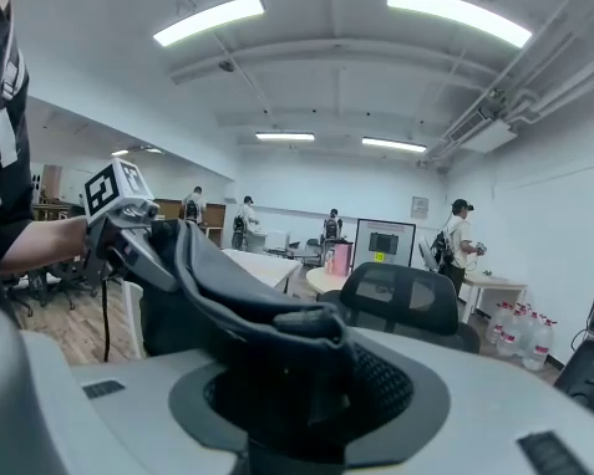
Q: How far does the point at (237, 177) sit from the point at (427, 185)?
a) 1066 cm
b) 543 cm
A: b
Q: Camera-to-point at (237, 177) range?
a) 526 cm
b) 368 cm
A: a
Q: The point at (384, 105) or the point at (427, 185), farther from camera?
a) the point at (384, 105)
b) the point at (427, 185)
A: b
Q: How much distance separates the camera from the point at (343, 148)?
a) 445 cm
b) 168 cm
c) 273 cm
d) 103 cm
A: a
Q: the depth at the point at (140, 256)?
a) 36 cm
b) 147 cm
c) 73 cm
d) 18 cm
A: d
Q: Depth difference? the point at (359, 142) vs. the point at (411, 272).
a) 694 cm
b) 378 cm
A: b
